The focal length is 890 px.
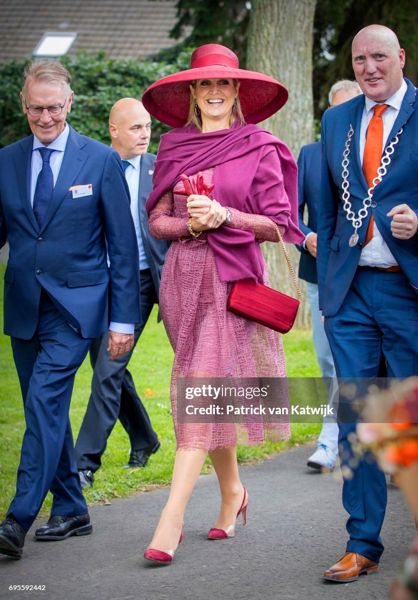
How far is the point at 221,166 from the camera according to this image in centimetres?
470

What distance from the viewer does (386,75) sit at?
169 inches

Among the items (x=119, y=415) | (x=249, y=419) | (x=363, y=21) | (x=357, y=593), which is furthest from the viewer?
(x=363, y=21)

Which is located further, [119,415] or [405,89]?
[119,415]

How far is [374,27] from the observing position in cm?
431

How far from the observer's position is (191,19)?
1584cm

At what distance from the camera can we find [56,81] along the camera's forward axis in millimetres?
4891

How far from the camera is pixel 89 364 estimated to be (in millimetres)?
10570

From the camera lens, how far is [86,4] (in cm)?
2652

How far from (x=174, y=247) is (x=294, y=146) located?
7530 millimetres

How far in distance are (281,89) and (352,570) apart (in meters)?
2.65

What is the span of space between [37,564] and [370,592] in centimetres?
167

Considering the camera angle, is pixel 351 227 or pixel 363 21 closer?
pixel 351 227

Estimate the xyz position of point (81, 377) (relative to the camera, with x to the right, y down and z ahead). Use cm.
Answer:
(-140, 84, 973)

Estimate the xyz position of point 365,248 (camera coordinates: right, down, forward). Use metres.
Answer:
(0.76, -0.25, 4.34)

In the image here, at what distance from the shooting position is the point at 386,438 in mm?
1669

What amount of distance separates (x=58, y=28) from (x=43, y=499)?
76.0 feet

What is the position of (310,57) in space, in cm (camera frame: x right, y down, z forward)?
(141, -336, 1233)

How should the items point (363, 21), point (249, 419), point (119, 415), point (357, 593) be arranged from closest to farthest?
point (357, 593) → point (249, 419) → point (119, 415) → point (363, 21)

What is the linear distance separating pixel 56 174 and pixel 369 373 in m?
2.03

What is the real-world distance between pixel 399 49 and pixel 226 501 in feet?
8.34

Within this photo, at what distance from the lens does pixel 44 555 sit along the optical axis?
15.3 feet
